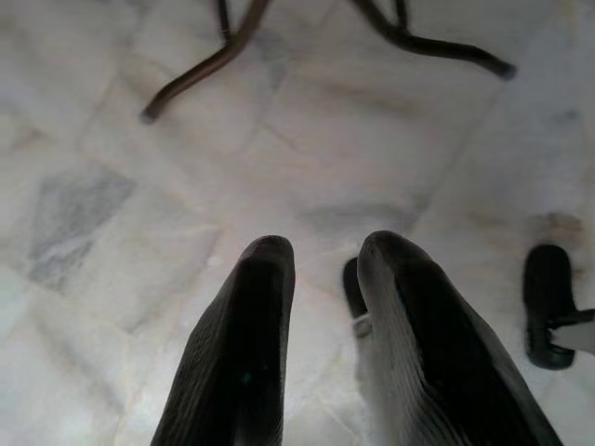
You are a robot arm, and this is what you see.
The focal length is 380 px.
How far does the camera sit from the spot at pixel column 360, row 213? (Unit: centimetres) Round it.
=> approx. 66 centimetres
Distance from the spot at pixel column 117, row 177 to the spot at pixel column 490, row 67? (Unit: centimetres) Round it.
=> approx. 70 centimetres
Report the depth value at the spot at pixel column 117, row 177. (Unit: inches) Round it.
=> approx. 28 inches
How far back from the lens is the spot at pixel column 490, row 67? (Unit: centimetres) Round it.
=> approx. 65 centimetres
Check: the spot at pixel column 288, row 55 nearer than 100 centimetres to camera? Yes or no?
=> yes
